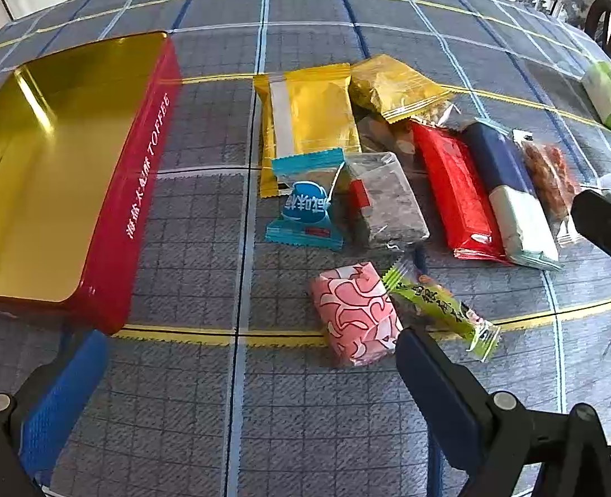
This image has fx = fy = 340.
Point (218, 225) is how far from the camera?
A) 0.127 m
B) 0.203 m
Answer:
B
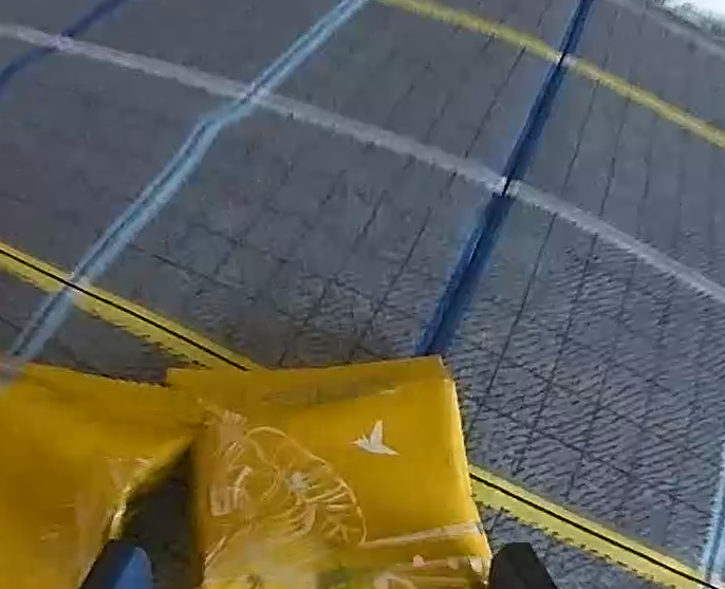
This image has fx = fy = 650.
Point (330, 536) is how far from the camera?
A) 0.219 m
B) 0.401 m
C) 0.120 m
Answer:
C
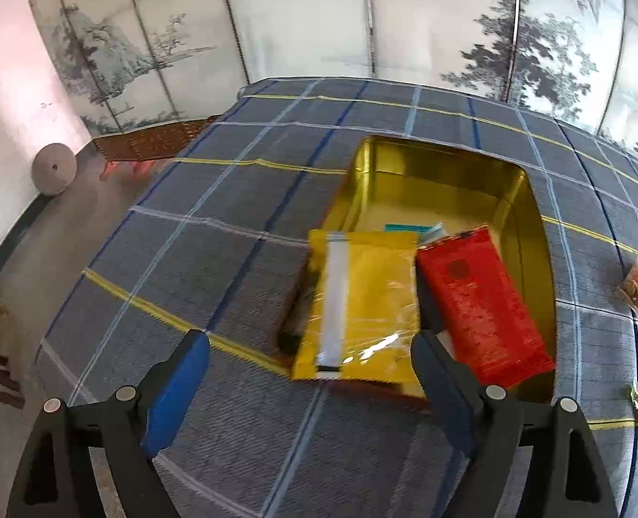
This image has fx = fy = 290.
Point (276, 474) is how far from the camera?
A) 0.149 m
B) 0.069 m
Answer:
A
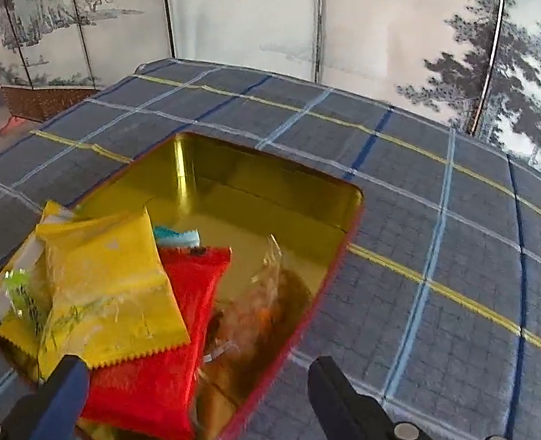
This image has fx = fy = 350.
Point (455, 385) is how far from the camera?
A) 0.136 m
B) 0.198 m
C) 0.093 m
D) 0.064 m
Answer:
B
